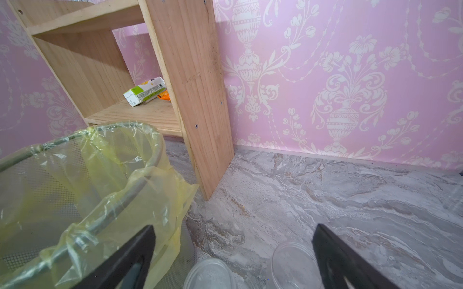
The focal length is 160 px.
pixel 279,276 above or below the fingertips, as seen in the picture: below
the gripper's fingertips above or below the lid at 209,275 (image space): above
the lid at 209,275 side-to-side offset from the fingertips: left 0.025 m
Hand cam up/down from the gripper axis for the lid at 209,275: down
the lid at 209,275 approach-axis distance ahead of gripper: 0.037 m
